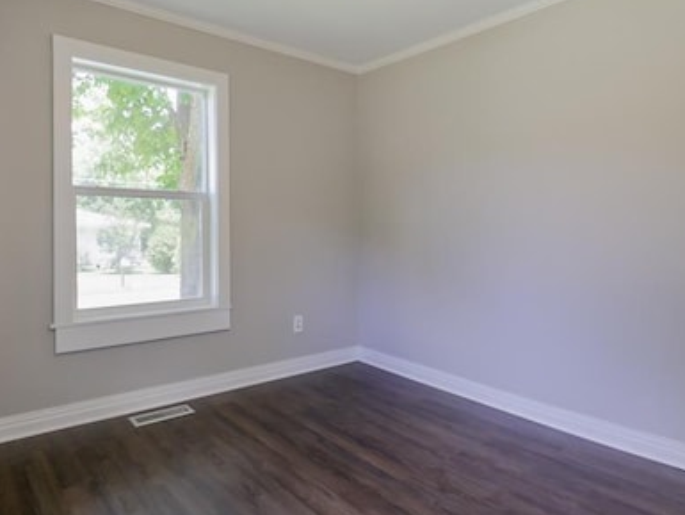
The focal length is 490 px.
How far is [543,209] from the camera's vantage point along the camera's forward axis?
2917 millimetres

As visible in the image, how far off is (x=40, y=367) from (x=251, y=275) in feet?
4.66

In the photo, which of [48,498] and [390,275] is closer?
[48,498]

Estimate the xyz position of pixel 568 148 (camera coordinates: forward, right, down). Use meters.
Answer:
(2.78, 1.27, -0.61)

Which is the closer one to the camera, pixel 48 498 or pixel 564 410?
pixel 48 498

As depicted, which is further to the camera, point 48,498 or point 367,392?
point 367,392

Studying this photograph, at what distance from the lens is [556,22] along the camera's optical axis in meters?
2.80

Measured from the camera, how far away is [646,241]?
250 cm

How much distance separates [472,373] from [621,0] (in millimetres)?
2329

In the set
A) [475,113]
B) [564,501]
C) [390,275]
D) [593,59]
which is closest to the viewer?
[564,501]

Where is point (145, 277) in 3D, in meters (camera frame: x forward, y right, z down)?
(3.18, -1.27, 0.12)

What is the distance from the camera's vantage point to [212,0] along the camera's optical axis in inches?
115

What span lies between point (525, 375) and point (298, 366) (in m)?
1.68

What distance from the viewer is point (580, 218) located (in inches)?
108

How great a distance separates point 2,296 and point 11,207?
0.48 meters

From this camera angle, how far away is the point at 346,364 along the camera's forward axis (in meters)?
4.12

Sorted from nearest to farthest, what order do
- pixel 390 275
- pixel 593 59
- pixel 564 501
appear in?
pixel 564 501, pixel 593 59, pixel 390 275

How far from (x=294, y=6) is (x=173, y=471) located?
8.77ft

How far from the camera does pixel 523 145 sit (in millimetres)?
2991

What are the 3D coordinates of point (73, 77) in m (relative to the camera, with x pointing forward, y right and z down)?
(2.84, -1.56, -1.05)

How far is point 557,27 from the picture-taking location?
279 centimetres

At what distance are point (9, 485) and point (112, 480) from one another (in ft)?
1.44

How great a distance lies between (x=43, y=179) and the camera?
2.71m
